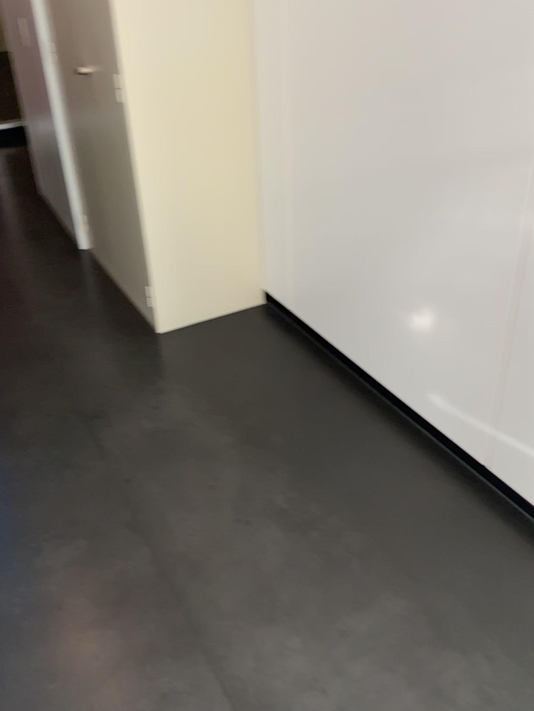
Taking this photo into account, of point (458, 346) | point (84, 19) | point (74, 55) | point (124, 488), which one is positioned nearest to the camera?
point (458, 346)

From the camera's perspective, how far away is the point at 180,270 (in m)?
2.81

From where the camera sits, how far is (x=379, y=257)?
221 centimetres

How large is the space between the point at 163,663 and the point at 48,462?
84cm

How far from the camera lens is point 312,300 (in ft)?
8.79

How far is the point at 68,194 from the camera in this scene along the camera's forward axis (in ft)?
11.8

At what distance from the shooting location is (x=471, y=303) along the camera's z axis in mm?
1884

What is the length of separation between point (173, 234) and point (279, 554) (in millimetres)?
1376

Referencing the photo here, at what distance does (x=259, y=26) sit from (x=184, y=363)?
1237 millimetres

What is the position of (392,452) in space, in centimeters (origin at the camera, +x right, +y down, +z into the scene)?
(40, 31, 222)

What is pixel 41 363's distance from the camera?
271 centimetres

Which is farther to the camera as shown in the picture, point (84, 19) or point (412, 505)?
point (84, 19)

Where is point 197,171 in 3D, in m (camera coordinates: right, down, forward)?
(-0.26, -0.70, 2.65)

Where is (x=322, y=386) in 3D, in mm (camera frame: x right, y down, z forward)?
(201, 111, 2530)

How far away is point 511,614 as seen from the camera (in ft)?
5.54

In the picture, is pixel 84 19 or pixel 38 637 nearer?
pixel 38 637

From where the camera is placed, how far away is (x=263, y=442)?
227 cm

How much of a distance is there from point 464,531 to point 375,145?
44.7 inches

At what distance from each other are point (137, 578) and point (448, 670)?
2.60ft

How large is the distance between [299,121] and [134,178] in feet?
2.07

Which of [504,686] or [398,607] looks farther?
[398,607]

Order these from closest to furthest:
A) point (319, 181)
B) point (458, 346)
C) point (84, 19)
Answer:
1. point (458, 346)
2. point (319, 181)
3. point (84, 19)

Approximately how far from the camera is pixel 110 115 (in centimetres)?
257
